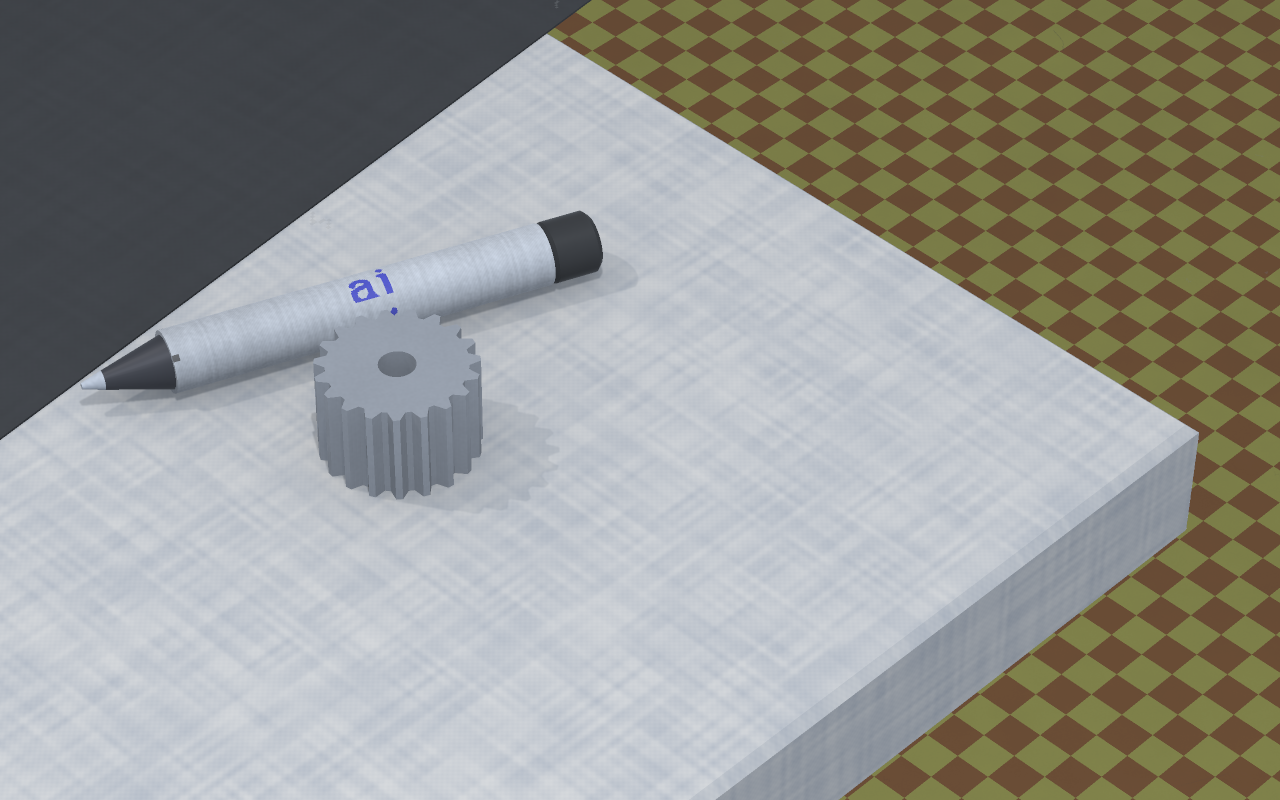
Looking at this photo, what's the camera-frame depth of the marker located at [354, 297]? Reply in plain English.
Depth: 77.8 cm.

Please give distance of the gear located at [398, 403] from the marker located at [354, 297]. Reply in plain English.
That's roughly 4.1 cm.

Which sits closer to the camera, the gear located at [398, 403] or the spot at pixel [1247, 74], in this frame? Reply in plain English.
The gear located at [398, 403], it seems.

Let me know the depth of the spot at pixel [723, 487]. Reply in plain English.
About 75.7 cm from the camera.

